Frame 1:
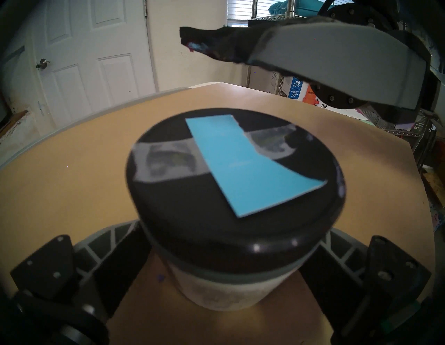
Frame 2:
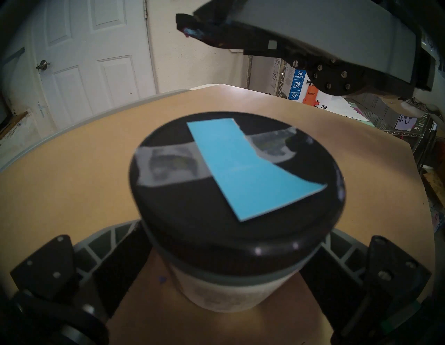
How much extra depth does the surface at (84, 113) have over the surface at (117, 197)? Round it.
35 inches
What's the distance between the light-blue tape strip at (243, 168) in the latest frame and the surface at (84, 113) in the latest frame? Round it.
56 inches
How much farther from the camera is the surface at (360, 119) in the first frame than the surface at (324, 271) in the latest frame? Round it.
25 inches
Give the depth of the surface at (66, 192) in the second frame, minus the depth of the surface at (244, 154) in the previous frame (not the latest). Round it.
3 inches
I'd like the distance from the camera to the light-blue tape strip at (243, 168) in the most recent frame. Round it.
2 inches
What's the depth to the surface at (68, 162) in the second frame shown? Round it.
7 inches
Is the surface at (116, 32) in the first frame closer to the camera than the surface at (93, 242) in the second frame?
no
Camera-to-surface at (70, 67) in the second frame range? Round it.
32 inches
